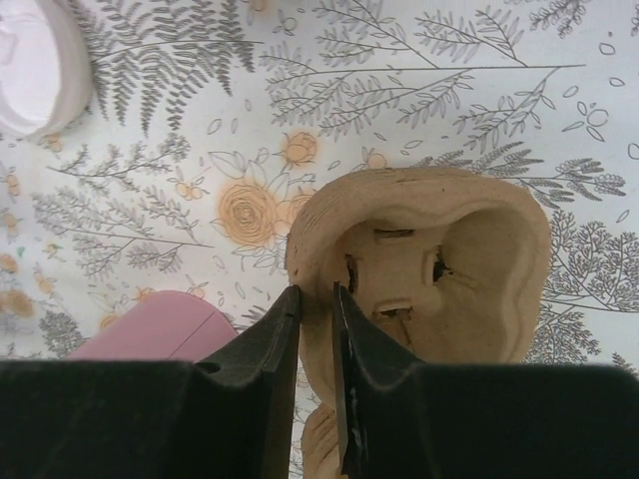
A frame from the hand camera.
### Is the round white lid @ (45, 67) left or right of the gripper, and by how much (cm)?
It comes to 16.9 cm left.

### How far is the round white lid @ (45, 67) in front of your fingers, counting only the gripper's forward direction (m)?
Still 0.156 m.

